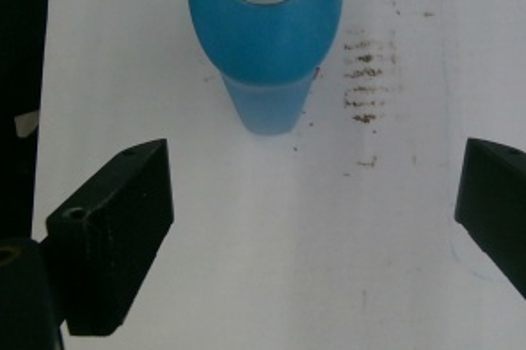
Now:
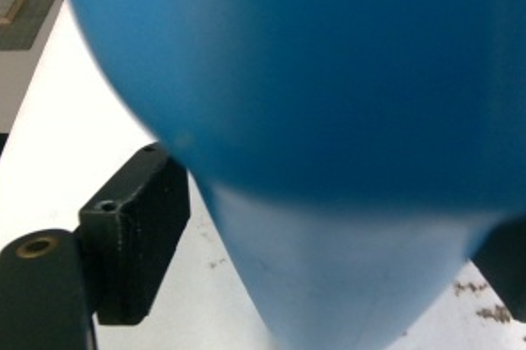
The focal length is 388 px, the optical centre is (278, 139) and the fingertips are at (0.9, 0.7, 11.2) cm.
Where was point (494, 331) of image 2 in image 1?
[360, 127]
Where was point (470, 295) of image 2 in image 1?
[352, 108]
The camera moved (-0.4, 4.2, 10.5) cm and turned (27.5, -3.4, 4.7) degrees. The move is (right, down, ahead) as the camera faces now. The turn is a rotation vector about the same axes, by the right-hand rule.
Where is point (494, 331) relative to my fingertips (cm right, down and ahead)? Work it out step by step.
Same point in image 1: (360, 127)
Lens distortion: small
With the camera's turn undone = (360, 127) rotated by (-27.5, 3.4, -4.7) degrees = (402, 318)
Parallax in x = 402 − 494 = -92 px
Pixels from centre = 402 − 278 = 124 px
Depth = (focal length × move right − pixels from centre × move ahead) / parallax = (388 × (-0.4) − 124 × 10.5) / (-92) = (-155.2 − 1302) / (-92) = -1457.2 / (-92) = 15.8 cm
Right of the camera ≈ 8.9 cm
Down from the camera ≈ 7.9 cm
From the fingertips = (right, down, depth) − fingertips = (8.9, 7.9, 15.8) − (0.9, 0.7, 11.2) = (8.0, 7.2, 4.6) cm
Would the fingertips close on that exact spot? no
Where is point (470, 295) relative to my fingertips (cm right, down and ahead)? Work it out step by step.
Same point in image 1: (352, 108)
Lens distortion: small
With the camera's turn undone = (352, 108) rotated by (-27.5, 3.4, -4.7) degrees = (389, 296)
Parallax in x = 389 − 470 = -81 px
Pixels from centre = 389 − 278 = 111 px
Depth = (focal length × move right − pixels from centre × move ahead) / parallax = (388 × (-0.4) − 111 × 10.5) / (-81) = (-155.2 − 1165.5) / (-81) = -1320.7 / (-81) = 16.3 cm
Right of the camera = (x − centre x) × depth / focal length = (470 − 278) × 16.3 / 388 = 8.1 cm
Down from the camera = (y − centre y) × depth / focal length = (295 − 139) × 16.3 / 388 = 6.6 cm
From the fingertips = (right, down, depth) − fingertips = (8.1, 6.6, 16.3) − (0.9, 0.7, 11.2) = (7.2, 5.9, 5.1) cm
Would the fingertips close on that exact spot? no
